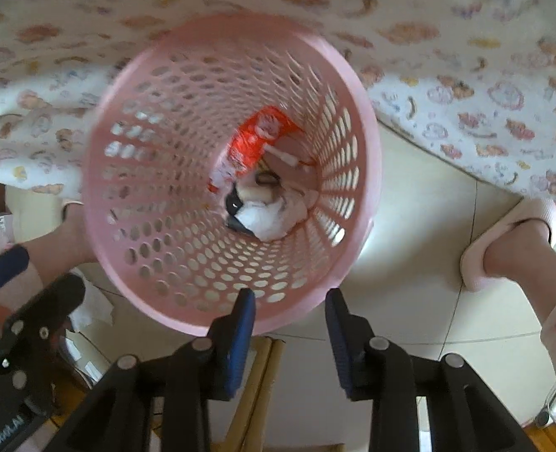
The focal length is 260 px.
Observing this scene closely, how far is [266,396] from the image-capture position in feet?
0.922

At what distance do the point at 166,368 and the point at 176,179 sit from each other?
0.276 metres

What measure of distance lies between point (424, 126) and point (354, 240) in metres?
0.204

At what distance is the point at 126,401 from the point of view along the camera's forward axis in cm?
4.8

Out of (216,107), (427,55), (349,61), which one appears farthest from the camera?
(216,107)

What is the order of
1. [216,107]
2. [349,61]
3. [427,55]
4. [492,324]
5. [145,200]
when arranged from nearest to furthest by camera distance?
[427,55] → [349,61] → [145,200] → [216,107] → [492,324]

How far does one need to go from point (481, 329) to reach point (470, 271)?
147mm

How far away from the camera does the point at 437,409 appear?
50mm

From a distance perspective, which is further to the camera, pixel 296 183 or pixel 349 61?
pixel 296 183

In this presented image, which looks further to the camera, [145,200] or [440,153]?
[440,153]

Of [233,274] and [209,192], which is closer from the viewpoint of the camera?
[233,274]

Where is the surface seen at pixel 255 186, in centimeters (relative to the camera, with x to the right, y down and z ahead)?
(-3.3, -5.7, 36.6)

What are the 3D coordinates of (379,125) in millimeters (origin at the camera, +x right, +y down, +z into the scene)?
(144, -145, 327)

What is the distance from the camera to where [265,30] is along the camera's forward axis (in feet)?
0.471

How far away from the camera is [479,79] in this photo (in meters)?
0.127

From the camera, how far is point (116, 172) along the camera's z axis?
0.689 feet

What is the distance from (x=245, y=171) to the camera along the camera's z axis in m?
0.362

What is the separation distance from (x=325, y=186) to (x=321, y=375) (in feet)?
1.062

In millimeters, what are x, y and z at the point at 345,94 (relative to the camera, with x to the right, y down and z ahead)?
(42, -84, 144)

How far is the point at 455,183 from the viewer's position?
32.0cm

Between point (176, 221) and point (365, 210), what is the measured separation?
229 millimetres

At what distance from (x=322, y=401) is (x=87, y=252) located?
506 mm

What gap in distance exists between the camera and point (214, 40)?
6.42 inches
